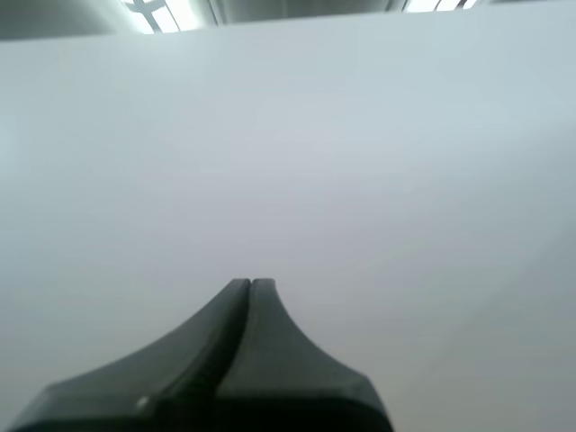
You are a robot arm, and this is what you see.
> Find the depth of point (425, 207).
54.5 centimetres
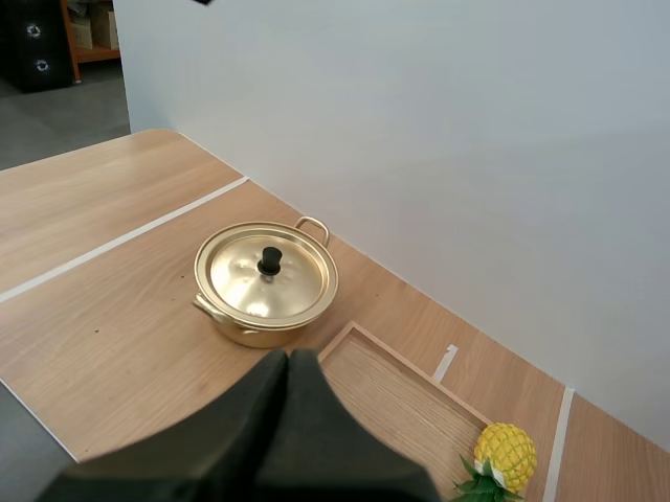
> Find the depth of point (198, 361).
45.9 centimetres
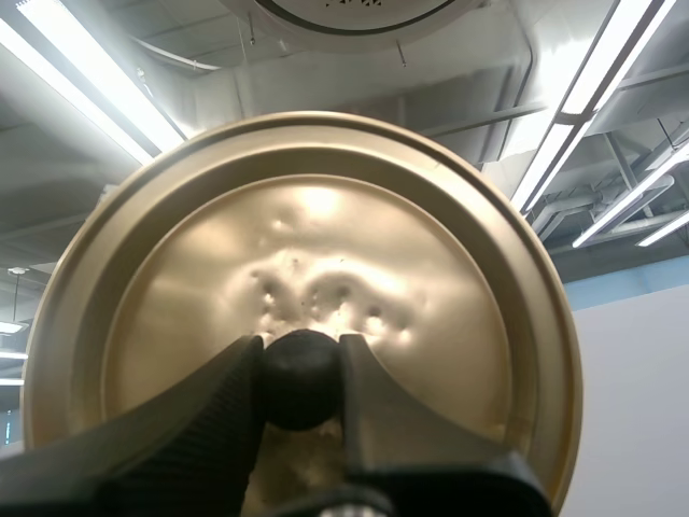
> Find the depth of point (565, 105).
188.9 centimetres
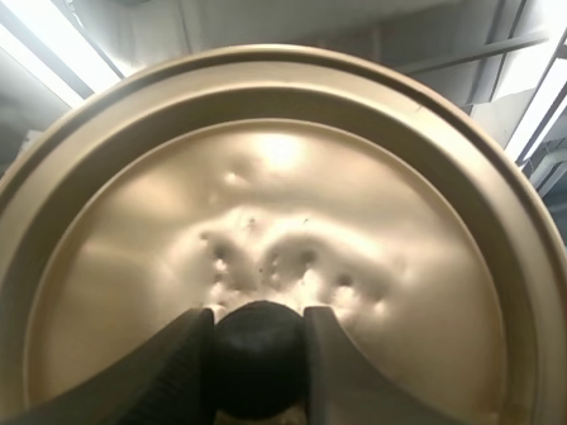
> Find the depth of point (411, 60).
213.3 centimetres
